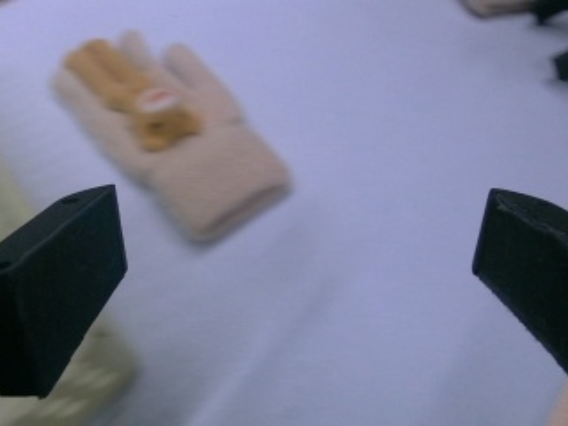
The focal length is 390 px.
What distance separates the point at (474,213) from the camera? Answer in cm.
Approximately 23.7 cm
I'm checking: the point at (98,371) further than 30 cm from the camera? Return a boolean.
False
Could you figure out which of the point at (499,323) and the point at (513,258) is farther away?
The point at (499,323)
